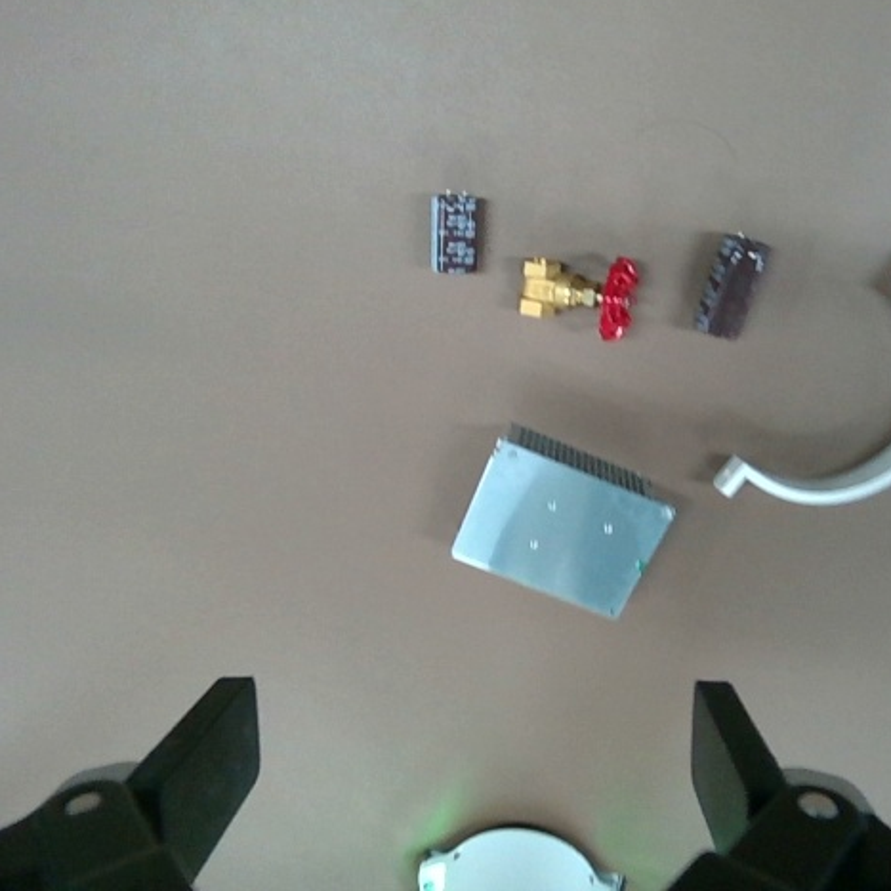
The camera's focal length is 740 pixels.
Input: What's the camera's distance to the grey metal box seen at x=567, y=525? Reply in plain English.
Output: Roughly 51.1 cm.
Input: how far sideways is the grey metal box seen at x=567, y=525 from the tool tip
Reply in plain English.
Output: For the grey metal box seen at x=567, y=525: 4.2 cm right.
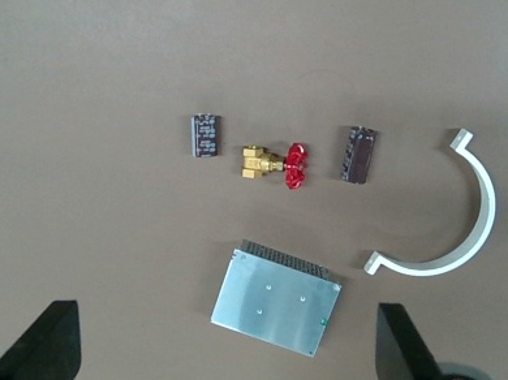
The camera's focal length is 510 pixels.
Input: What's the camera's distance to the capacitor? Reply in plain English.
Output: Roughly 56.8 cm.
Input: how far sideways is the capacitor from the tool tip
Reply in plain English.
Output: For the capacitor: 12.3 cm right.
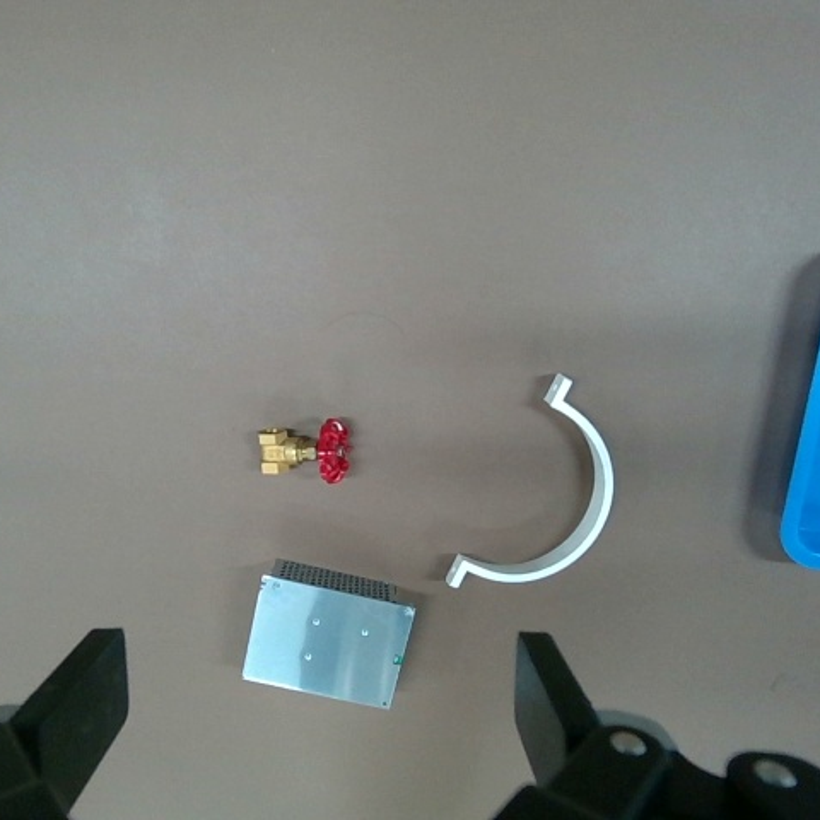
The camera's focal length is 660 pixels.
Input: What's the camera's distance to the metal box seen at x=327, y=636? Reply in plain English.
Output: Roughly 55.2 cm.
